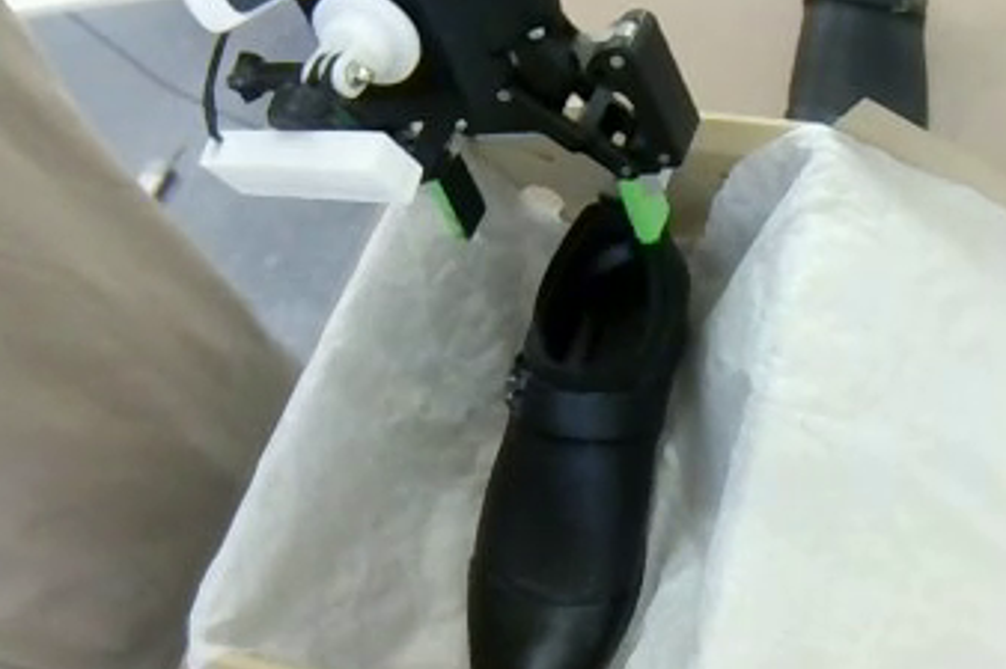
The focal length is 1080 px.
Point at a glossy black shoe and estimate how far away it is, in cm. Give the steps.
Position in the image: (566, 501)
Edges: (502, 446), (654, 474)
Size in the image = √((654 - 502)² + (474 - 446)²) = 155 px
Real size ≈ 7.5 cm
Depth = focal length · real size / size in the image = 1080 · 7.5 / 155 = 52.3 cm
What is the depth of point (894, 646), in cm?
43.9
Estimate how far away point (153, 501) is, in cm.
63.2
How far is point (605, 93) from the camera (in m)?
0.39
